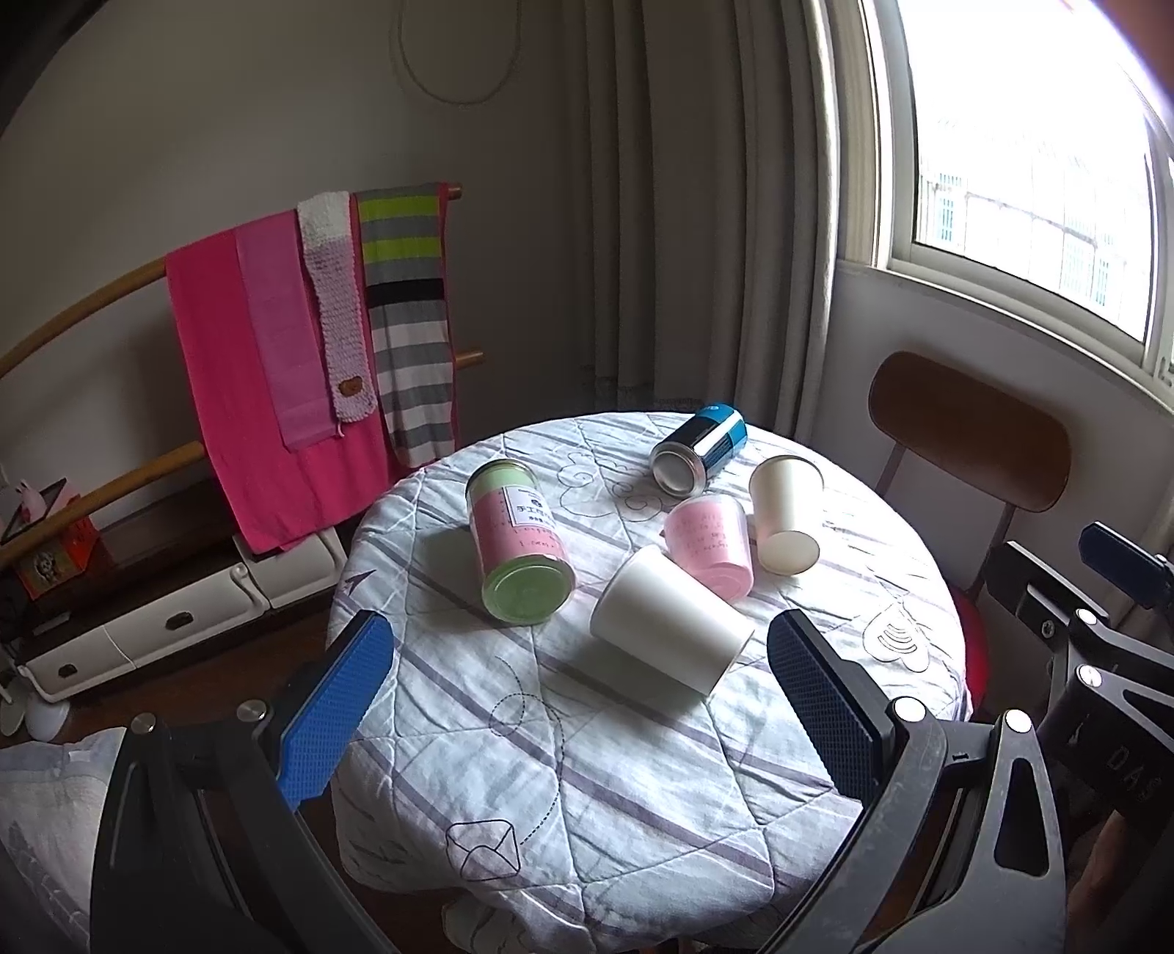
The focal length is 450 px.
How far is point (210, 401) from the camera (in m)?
0.78
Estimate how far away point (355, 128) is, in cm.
88.6
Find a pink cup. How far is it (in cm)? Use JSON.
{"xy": [706, 538], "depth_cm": 31.4}
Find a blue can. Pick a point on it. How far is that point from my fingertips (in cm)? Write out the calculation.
Where the fingertips would meet: pixel (575, 601), depth ≈ 13.1 cm
Blue can: pixel (698, 448), depth ≈ 41.6 cm
Ahead = object depth - fingertip depth = 41.6 - 13.1 = 28.5 cm
Right of the fingertips ≈ 11.6 cm
Down from the fingertips ≈ -6.8 cm
Straight-line distance = √(ahead² + right² + down²) = √(28.5² + 11.6² + (-6.8)²) = 31.5 cm
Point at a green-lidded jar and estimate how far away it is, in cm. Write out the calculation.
Location: (527, 577)
Edge pixels: (476, 548), (557, 534)
Size in the image = √((557 - 476)² + (548 - 534)²) = 82 px
True size ≈ 5.9 cm
Depth = focal length · true size / size in the image = 450 · 5.9 / 82 = 32.4 cm
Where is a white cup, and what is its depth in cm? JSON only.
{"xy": [784, 485], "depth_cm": 35.3}
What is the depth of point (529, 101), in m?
1.12
